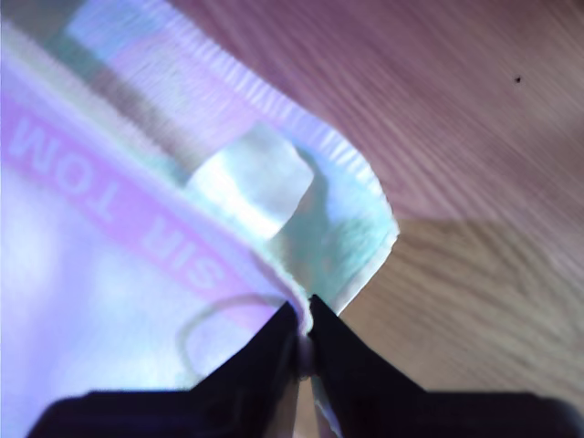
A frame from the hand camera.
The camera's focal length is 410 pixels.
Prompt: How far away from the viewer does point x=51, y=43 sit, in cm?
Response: Estimated at 19.6 cm.

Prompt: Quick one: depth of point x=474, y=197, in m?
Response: 0.204 m from the camera.

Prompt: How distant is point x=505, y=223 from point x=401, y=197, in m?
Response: Roughly 0.053 m in a straight line.

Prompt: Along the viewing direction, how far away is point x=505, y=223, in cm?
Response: 20.3 cm.

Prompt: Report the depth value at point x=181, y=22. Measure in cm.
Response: I'd estimate 20.6 cm.

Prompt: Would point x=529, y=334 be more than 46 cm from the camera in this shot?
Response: no

